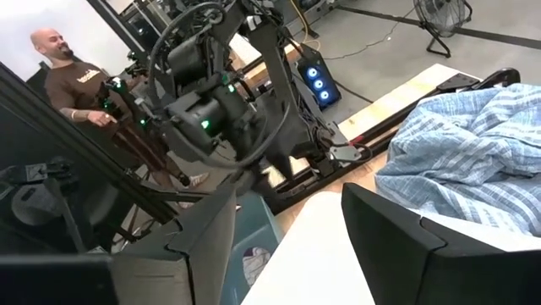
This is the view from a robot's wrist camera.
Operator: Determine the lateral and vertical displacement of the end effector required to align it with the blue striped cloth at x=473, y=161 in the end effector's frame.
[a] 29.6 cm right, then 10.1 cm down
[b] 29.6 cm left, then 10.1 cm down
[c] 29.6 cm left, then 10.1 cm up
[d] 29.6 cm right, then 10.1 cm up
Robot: a
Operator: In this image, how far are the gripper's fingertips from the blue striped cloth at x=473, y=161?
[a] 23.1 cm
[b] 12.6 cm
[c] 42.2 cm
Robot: c
